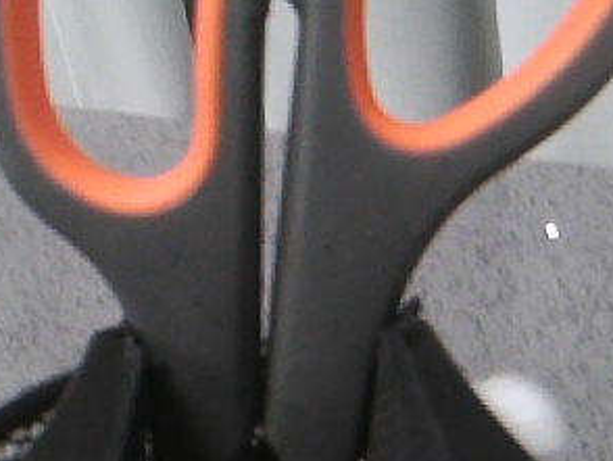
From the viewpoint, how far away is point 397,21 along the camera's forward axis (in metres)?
0.444

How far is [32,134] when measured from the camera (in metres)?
0.118

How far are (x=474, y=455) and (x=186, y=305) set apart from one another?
47 mm

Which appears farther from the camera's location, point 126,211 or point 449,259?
point 449,259

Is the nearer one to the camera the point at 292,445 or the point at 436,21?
the point at 292,445

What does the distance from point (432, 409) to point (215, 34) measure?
5.3 centimetres

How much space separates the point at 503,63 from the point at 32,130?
13.12 inches

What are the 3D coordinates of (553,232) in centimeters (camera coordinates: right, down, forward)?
(9.0, 0.0, 38.1)

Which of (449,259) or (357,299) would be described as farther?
(449,259)

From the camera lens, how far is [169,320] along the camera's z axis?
4.82 inches

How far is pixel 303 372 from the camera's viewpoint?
125mm

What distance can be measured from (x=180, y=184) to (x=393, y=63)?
13.39 inches

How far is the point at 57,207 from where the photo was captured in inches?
4.72

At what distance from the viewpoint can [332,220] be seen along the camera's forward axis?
126mm

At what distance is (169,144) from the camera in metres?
0.484

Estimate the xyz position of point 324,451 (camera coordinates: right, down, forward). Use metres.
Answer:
(0.002, 0.026, 0.124)

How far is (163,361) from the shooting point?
0.121m
